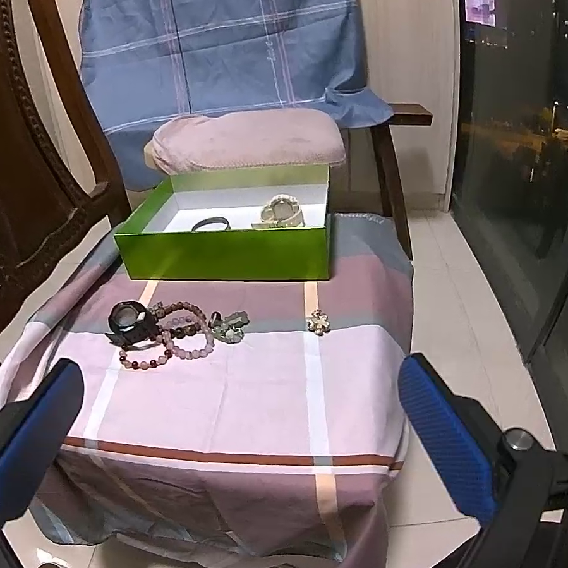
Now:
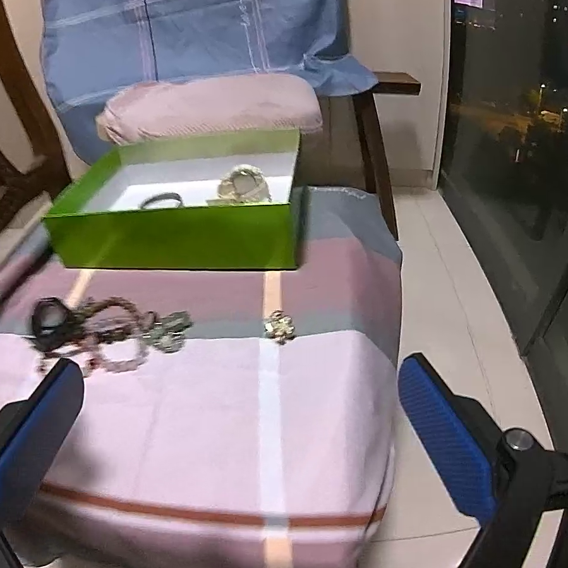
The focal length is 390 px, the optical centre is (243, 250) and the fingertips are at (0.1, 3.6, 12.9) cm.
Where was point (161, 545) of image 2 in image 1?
[234, 485]
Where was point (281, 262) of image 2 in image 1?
[317, 274]
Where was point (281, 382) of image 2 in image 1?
[322, 362]
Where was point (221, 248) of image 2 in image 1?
[266, 263]
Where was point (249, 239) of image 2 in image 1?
[289, 256]
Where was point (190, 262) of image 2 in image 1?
[241, 274]
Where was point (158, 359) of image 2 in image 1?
[223, 348]
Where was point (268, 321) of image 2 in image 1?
[310, 318]
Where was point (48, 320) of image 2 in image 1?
[123, 321]
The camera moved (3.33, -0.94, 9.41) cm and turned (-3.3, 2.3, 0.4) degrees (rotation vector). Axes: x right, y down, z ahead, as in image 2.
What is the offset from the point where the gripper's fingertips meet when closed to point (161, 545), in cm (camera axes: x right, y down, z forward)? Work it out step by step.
In image 1: (234, 485)
Lens distortion: too large to triangulate
Depth ≈ 18.9 cm
Right of the camera ≈ -5.2 cm
Down from the camera ≈ 18.6 cm
Offset = (right, down, depth) − fingertips = (-5.2, 18.6, 18.9) − (0.1, 3.6, 12.9) = (-5.3, 15.0, 6.0) cm
If I closed now, would that point be between the fingertips? no
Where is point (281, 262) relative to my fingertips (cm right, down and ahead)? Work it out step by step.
In image 1: (317, 274)
Lens distortion: small
Corrected for the turn = (317, 274) rotated by (3.3, -2.3, -0.4) degrees = (301, 251)
Parallax in x = 301 − 281 = 20 px
Pixels from centre = 301 − 243 = 58 px
Depth = (focal length × move right − pixels from centre × move ahead) / parallax = (390 × 3.33 − 58 × 9.41) / 20 = (1298.7 − 545.78) / 20 = 752.92 / 20 = 37.6 cm
Right of the camera = (x − centre x) × depth / focal length = (281 − 243) × 37.6 / 390 = 3.7 cm
Down from the camera = (y − centre y) × depth / focal length = (262 − 250) × 37.6 / 390 = 1.2 cm
Offset = (right, down, depth) − fingertips = (3.7, 1.2, 37.6) − (0.1, 3.6, 12.9) = (3.6, -2.4, 24.7) cm
If I closed now, would that point be between the fingertips? no
